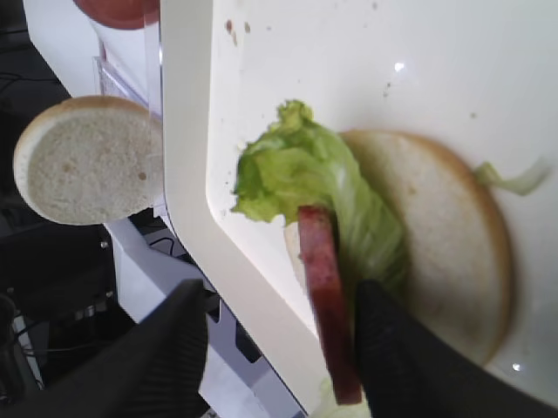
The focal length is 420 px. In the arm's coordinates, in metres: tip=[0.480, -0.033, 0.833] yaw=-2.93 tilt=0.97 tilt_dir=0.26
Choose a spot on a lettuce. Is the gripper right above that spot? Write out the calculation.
Lettuce: pixel (299, 165)
Going straight down, the gripper lands at: (411, 255)
Offset right in the image ≈ -0.016 m
Offset up in the image ≈ 0.037 m
Image right, in the arm's axes = (cos(yaw), sin(yaw)) = (cos(-2.93), sin(-2.93)) = (-0.978, -0.210)
Image up, in the arm's axes = (-sin(yaw), cos(yaw)) = (0.210, -0.978)
Move = offset right × image right + offset up × image up = -0.016 × (-0.978, -0.210) + 0.037 × (0.210, -0.978) = (0.023, -0.033) m
Target = tip + move = (0.480, -0.033) + (0.023, -0.033) = (0.503, -0.066) m
Distance to move = √(0.023² + (-0.033)²) = 0.040 m
Lined up (within 0.02 m)? 0.040 ≥ 0.02, so no
